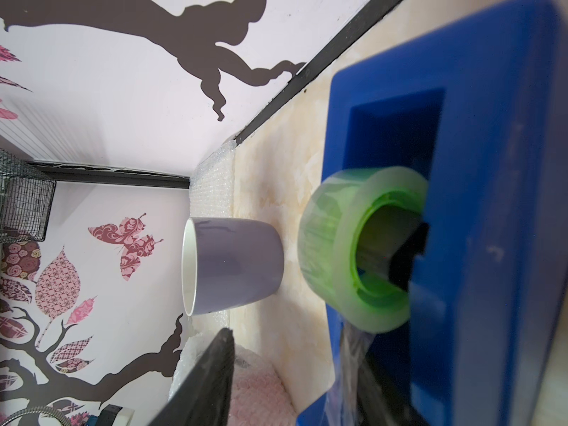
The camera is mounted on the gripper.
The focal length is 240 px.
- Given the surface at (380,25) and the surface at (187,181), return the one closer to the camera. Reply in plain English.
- That would be the surface at (380,25).
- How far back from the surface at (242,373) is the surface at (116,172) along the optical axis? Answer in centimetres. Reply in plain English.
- Close to 47.8 centimetres.
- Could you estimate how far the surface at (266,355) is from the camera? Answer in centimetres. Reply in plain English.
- About 27.7 centimetres from the camera.
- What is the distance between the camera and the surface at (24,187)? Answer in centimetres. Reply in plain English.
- That's 59.2 centimetres.
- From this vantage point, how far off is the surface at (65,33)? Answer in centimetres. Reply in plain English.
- I'd say 23.9 centimetres.
